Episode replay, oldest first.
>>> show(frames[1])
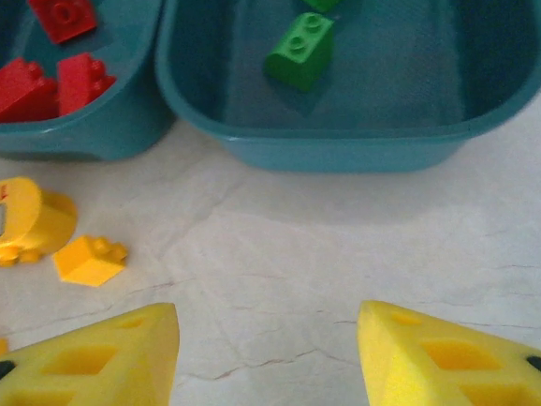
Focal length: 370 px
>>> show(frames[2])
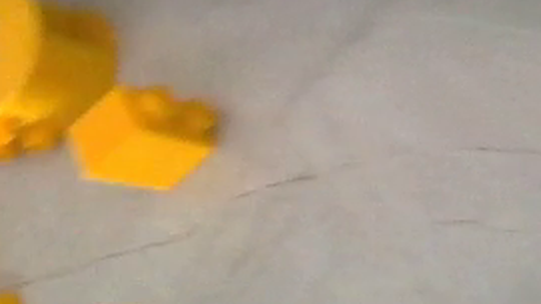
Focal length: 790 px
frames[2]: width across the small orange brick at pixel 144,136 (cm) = 3.6
